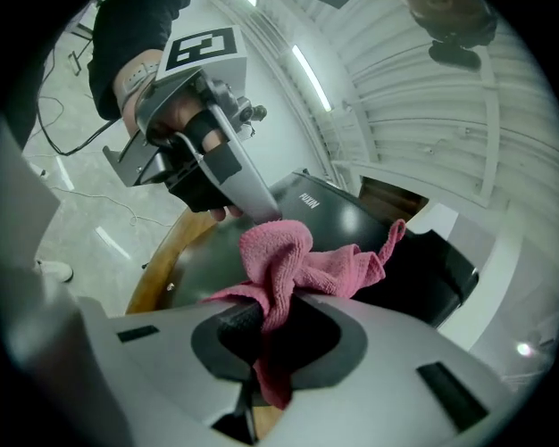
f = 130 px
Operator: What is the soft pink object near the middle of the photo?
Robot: It is a pink cloth.
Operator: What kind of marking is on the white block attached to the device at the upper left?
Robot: A black-and-white square marker pattern.
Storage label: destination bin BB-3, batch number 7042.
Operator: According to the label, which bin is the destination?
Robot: Bin BB-3.
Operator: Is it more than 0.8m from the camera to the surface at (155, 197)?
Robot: Yes.
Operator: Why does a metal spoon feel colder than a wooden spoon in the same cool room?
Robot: Metal conducts heat away from the hand faster than wood does.
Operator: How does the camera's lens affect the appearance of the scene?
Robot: The wide-angle lens makes straight lines look curved and leaves the corners of the image dark.
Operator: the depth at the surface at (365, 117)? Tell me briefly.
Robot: In camera coordinates, the surface at (365, 117) has a depth of 1.53m.
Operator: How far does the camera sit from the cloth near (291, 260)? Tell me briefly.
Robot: From where the picture was taken, the cloth near (291, 260) is about 0.09m away.
